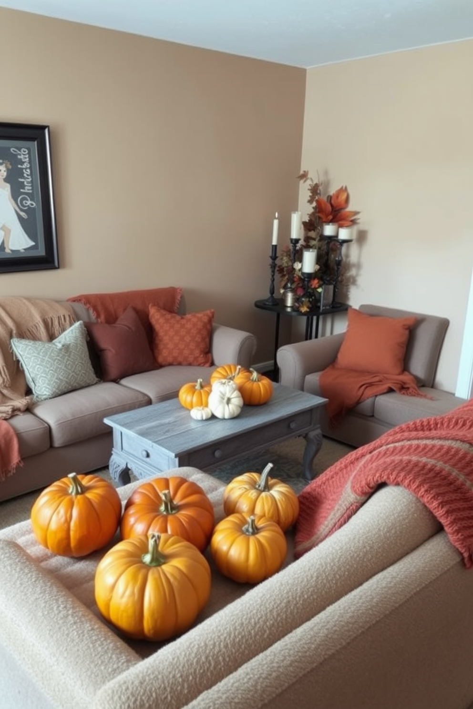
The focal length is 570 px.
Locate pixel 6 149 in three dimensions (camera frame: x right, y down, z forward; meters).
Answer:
(-1.27, -1.13, 3.16)

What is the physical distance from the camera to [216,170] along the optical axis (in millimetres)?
4117

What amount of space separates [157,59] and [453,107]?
188 centimetres

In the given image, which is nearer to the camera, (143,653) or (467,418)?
(143,653)

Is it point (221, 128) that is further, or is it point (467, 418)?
point (221, 128)

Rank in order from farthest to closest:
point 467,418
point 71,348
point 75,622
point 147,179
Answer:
point 147,179 > point 71,348 > point 467,418 > point 75,622

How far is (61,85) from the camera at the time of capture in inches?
129

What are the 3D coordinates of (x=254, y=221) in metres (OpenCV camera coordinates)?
(0.14, -1.03, 4.44)

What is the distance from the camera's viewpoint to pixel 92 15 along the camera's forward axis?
3.12 m

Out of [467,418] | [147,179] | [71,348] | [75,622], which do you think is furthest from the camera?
[147,179]

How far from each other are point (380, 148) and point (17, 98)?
235cm

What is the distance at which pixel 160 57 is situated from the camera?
3.64 metres

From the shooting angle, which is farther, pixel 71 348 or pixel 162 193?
pixel 162 193

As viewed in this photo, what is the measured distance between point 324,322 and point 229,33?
216 centimetres

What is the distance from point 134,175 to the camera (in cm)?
371

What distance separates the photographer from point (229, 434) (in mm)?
2518

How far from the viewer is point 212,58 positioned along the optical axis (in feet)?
12.7

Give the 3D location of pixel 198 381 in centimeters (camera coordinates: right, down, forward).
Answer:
(-18, 13, 271)

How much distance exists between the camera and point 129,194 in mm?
3723

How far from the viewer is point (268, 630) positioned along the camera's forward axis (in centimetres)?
94

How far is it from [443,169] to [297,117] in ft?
4.37

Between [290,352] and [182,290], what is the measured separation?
99 cm

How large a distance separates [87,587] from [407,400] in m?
2.32
